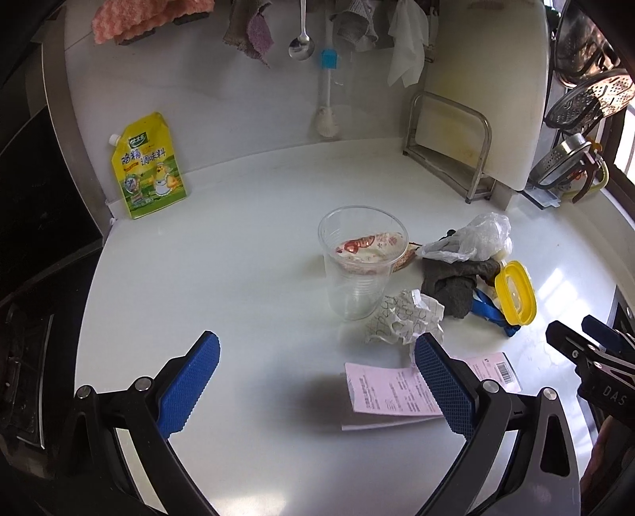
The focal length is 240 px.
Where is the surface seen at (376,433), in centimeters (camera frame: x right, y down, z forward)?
(4.8, 13.6, 15.9)

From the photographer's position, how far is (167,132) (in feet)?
1.03

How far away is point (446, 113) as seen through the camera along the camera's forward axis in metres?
0.35

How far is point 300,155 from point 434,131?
28.2 cm

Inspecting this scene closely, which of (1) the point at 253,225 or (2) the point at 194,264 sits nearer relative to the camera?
(2) the point at 194,264

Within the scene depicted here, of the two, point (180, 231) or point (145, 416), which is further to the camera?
point (180, 231)

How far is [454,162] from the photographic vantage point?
0.41 metres

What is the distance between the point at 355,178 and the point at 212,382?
0.39 metres

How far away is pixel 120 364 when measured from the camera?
0.613ft

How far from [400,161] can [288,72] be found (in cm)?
29.9

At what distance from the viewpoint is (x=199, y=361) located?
0.283ft

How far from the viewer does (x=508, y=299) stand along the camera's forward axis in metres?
0.18

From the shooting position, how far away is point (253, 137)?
39.4cm

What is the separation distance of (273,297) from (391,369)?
0.453 ft

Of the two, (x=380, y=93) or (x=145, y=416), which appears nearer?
(x=145, y=416)

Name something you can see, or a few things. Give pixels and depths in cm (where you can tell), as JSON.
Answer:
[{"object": "clear plastic cup", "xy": [359, 264]}, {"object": "crumpled paper", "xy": [405, 318], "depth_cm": 19.2}, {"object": "yellow seasoning pouch", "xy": [148, 167], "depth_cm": 33.0}, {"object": "white countertop", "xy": [246, 246], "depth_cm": 30.3}]

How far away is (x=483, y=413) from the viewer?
0.05 meters

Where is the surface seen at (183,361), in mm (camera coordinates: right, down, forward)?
(-52, 37, 80)
